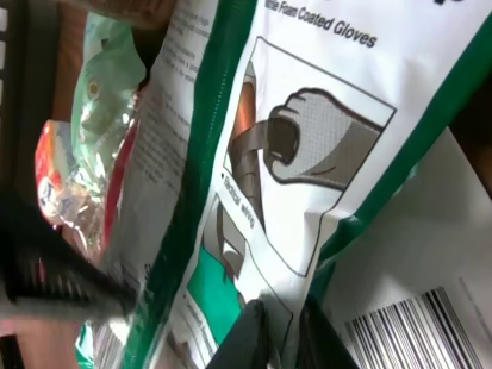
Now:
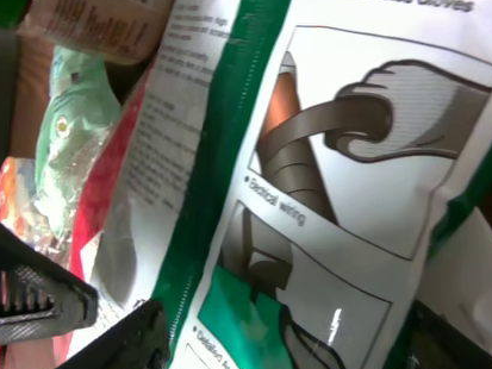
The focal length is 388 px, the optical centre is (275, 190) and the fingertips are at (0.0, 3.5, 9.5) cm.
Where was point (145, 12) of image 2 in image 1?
out of view
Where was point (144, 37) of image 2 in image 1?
[165, 1]
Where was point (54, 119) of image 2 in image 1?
[86, 82]
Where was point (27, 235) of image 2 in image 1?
[65, 190]
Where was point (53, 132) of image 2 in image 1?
[85, 95]
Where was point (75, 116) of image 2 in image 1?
[104, 79]
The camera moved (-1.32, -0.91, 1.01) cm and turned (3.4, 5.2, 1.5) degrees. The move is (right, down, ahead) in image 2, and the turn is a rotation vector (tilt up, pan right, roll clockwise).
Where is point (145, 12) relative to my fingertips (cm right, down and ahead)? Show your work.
Match in image 1: out of view, so can't triangulate
Depth by eye ≈ 18.1 cm
Right of the camera = (x − centre x) × depth ÷ focal length = (145 − 275) × 18.1 ÷ 388 = -6.1 cm
Down from the camera = (y − centre y) × depth ÷ focal length = (12 − 190) × 18.1 ÷ 388 = -8.3 cm
From the fingertips = (right, down, depth) − fingertips = (-6.1, -8.3, 18.1) − (0.0, 3.5, 9.5) = (-6.1, -11.8, 8.6) cm
Between the fingers? no
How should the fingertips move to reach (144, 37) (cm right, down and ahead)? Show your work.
Match in image 1: (165, 1)
Lens distortion: small
Without the rotation = (165, 1) rotated by (-3.4, -5.2, -1.5) degrees = (125, 27)
Parallax in x = 125 − 144 = -19 px
Pixels from centre = 125 − 275 = -150 px
Depth = (focal length × move right − pixels from centre × move ahead) ÷ parallax = (388 × (-1.32) − (-150) × 1.01) ÷ (-19) = (-512.16 − (-151.5)) ÷ (-19) = -360.66 ÷ (-19) = 19.0 cm
Right of the camera = (x − centre x) × depth ÷ focal length = (144 − 275) × 19.0 ÷ 388 = -6.4 cm
Down from the camera = (y − centre y) × depth ÷ focal length = (37 − 190) × 19.0 ÷ 388 = -7.5 cm
From the fingertips = (right, down, depth) − fingertips = (-6.4, -7.5, 19.0) − (0.0, 3.5, 9.5) = (-6.4, -11.0, 9.5) cm
Between the fingers? no
